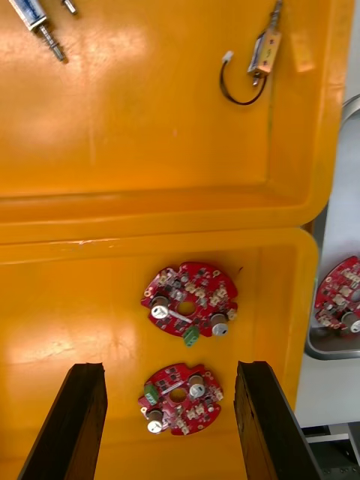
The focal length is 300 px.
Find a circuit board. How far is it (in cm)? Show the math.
Location: (185, 414)
Opposite edges: (143, 414), (219, 385)
Span in the image = √((219 − 143)² + (414 − 385)²) = 81 px
Actual span ≈ 9.1 cm
Distance = focal length × actual span ÷ span in the image = 300 × 9.1 ÷ 81 = 33.7 cm
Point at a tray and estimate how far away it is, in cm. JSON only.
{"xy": [52, 309], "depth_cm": 28.6}
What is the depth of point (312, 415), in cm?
37.7
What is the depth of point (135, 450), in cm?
34.9
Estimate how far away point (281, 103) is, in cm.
23.7
